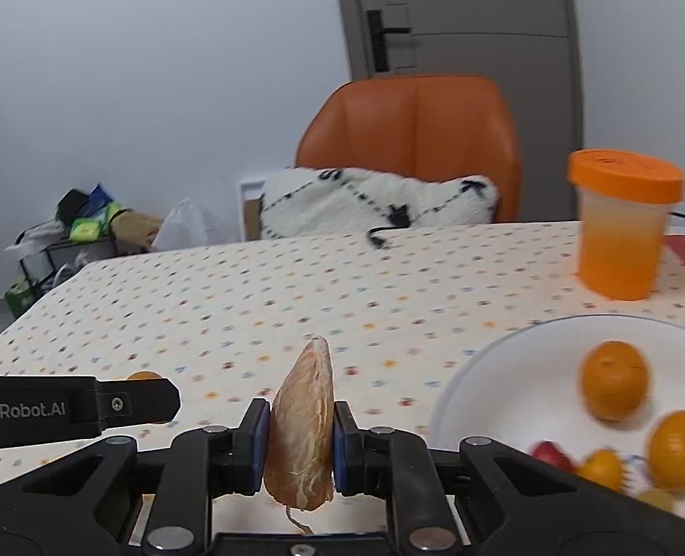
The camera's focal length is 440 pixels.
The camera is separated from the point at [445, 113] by 0.833 metres.
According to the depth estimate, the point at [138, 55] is 1.496 metres from the camera.
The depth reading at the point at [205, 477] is 0.072 metres.
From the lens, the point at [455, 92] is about 0.820 metres away.
